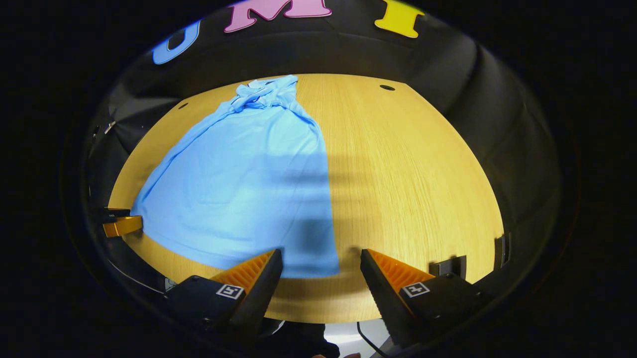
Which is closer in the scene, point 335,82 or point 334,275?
point 334,275

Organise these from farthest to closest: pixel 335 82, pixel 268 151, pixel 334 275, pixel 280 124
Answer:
1. pixel 335 82
2. pixel 280 124
3. pixel 268 151
4. pixel 334 275

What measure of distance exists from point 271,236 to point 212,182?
0.135 meters

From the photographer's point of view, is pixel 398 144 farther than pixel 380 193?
Yes

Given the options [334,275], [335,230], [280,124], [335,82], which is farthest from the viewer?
[335,82]

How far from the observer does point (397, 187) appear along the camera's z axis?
20.0 centimetres

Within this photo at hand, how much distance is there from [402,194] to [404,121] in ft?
0.703

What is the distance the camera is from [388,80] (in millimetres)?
488

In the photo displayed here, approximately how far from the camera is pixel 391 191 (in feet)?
0.645

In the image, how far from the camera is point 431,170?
0.711ft

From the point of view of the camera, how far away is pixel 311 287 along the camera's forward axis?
134mm

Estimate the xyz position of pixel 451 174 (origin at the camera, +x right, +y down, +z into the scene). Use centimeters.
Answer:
(23.7, -1.8, 21.2)

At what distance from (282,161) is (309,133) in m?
0.081

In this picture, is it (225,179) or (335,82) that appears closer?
(225,179)

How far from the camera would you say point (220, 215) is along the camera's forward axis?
0.175 metres

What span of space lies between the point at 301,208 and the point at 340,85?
453mm

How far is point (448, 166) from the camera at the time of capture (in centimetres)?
22.2

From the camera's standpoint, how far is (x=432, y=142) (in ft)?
0.843

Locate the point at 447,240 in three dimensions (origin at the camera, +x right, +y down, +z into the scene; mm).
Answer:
(175, 89, 150)

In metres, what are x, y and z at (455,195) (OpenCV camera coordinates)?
(0.221, 0.022, 0.189)

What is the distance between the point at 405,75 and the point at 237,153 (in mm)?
714

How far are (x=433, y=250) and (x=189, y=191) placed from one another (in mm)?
367

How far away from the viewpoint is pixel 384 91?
395mm
